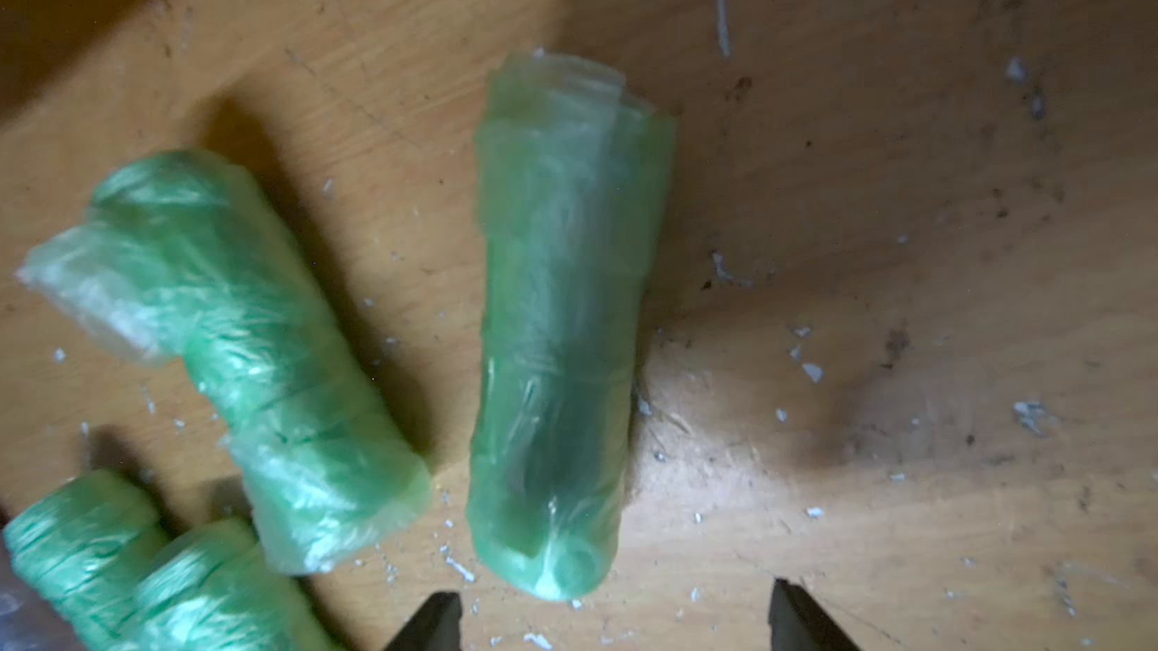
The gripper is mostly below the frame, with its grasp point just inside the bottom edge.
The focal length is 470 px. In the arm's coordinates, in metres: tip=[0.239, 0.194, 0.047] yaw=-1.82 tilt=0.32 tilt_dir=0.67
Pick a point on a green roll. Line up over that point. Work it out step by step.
Green roll: pixel (556, 338)
Where the gripper would land: (645, 496)
Error right in the image: about -0.013 m
Error up in the image: about 0.051 m
Image right, in the arm's axes = (cos(yaw), sin(yaw)) = (cos(-1.82), sin(-1.82)) = (-0.247, -0.969)
Image up, in the arm's axes = (-sin(yaw), cos(yaw)) = (0.969, -0.247)
Move = error right * image right + error up * image up = -0.013 * (-0.247, -0.969) + 0.051 * (0.969, -0.247) = (0.053, 0.000) m
New position = tip + move = (0.239, 0.194) + (0.053, 0.000) = (0.292, 0.194) m
Length of the move = sqrt(0.053^2 + 0.000^2) = 0.053 m
Lined up to begin with (within 0.02 m)? 0.053 >= 0.02, so no
